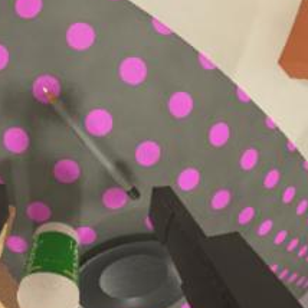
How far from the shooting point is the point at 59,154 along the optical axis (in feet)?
0.66

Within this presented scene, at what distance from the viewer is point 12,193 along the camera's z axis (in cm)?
20.0

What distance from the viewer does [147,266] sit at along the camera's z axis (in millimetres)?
266

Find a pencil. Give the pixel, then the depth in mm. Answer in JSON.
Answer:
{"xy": [92, 145], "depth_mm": 197}

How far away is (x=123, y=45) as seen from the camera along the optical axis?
0.19m

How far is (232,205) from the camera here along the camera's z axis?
274mm

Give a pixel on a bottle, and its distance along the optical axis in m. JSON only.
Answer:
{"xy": [49, 285], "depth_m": 0.146}

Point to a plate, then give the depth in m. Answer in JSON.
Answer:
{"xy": [130, 282], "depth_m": 0.269}

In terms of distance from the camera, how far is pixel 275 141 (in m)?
0.27

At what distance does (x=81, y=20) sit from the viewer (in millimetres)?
170

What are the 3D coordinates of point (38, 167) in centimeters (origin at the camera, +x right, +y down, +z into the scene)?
(-10.2, 1.4, 19.9)

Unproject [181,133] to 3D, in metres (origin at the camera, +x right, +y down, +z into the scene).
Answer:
(0.026, -0.019, 0.226)

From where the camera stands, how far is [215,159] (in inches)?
9.68
